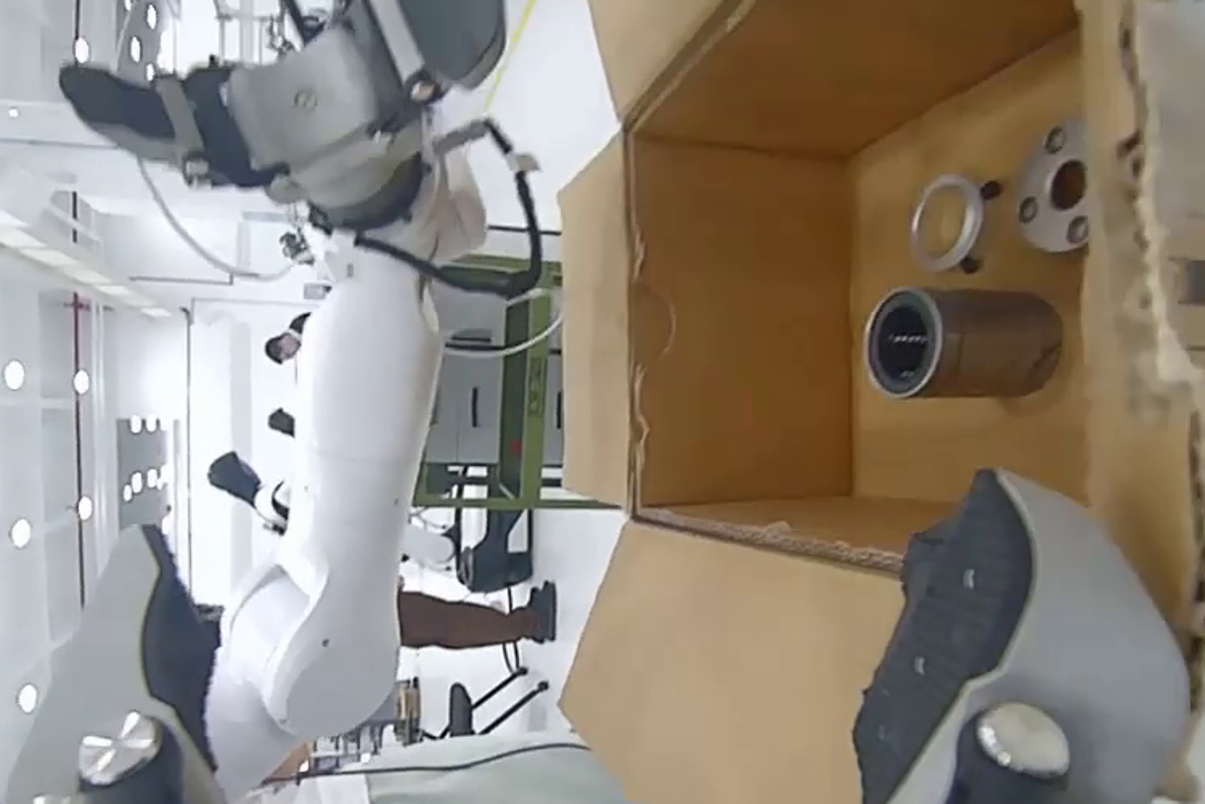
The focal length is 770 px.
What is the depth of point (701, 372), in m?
0.470
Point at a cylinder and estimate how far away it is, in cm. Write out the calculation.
Position in the image: (931, 343)
Endpoints: (866, 343), (1061, 343)
Span in the image = 1061 - 866 = 195 px
Physical span ~ 8.7 cm
Depth = focal length * physical span / span in the image = 770 * 8.7 / 195 = 34.4 cm
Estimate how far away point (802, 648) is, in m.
0.269
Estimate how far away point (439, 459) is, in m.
2.041
